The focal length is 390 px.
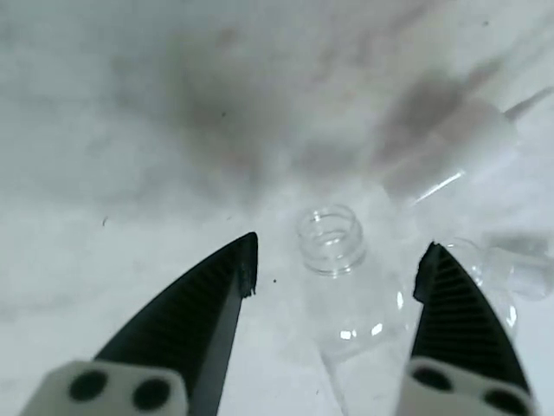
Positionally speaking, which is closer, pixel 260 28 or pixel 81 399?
pixel 81 399

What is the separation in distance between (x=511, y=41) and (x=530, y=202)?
0.07 metres

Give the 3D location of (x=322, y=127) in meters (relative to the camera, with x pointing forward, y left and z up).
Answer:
(0.131, -0.013, 0.027)

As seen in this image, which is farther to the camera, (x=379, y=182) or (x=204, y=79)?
(x=379, y=182)

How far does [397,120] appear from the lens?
0.14 meters

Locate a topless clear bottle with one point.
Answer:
(333, 238)

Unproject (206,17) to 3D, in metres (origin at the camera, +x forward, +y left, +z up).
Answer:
(0.106, 0.021, 0.052)

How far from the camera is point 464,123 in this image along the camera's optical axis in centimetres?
13.6

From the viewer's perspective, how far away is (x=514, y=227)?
6.67 inches

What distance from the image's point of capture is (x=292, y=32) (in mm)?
114

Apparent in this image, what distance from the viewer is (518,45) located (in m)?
0.13

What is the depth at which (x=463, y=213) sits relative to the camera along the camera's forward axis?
0.16 meters

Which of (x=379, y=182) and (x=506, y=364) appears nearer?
(x=506, y=364)

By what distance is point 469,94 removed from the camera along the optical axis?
0.14 metres

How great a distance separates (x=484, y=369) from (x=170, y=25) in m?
0.11

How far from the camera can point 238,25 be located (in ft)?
0.36

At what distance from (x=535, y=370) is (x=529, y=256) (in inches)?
3.89
